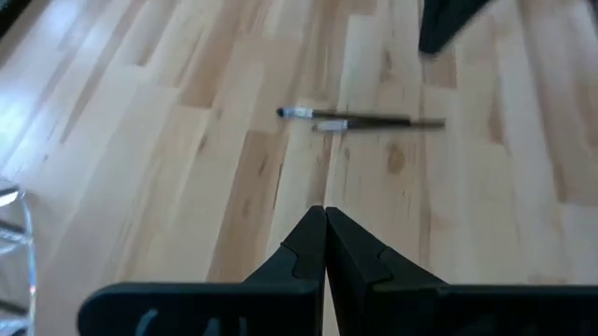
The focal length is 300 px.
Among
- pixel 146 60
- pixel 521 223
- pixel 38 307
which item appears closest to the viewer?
pixel 38 307

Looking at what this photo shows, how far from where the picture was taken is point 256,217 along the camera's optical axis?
27.1 cm

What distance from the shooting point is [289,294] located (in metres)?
0.03

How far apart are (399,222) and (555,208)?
0.487ft

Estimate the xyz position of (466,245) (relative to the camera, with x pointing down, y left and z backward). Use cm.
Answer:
(6.5, -14.4, -26.1)

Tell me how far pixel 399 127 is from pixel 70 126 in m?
0.34

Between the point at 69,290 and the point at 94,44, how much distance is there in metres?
0.28

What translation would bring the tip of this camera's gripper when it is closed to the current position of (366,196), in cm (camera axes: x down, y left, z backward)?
(0.4, -5.1, -17.1)

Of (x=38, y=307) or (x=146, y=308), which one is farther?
(x=38, y=307)

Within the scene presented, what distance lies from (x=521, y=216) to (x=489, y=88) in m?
0.15

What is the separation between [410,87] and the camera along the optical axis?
0.34 meters

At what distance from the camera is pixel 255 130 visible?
0.31 metres

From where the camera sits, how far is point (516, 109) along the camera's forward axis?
0.33 meters

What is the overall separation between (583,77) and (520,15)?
11.0 centimetres

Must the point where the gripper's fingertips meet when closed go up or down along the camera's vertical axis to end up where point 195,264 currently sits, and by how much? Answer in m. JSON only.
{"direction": "down", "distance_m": 0.059}

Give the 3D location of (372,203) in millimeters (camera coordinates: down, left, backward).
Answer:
(30, -65, -278)

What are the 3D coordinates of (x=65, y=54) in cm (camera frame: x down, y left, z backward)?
(-13.7, 27.7, -35.2)

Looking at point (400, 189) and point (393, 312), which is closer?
point (393, 312)

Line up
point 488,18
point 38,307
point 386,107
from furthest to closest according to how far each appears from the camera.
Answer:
point 488,18, point 386,107, point 38,307

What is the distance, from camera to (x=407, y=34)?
0.37 meters

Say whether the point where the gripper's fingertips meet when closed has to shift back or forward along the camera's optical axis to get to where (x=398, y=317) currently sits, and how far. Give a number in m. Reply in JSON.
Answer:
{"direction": "back", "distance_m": 0.061}

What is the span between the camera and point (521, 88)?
0.34 m

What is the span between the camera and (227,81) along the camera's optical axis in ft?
1.11

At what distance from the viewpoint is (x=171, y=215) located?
0.27m

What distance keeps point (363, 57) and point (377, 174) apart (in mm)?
151

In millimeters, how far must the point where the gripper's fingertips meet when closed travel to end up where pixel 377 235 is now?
170
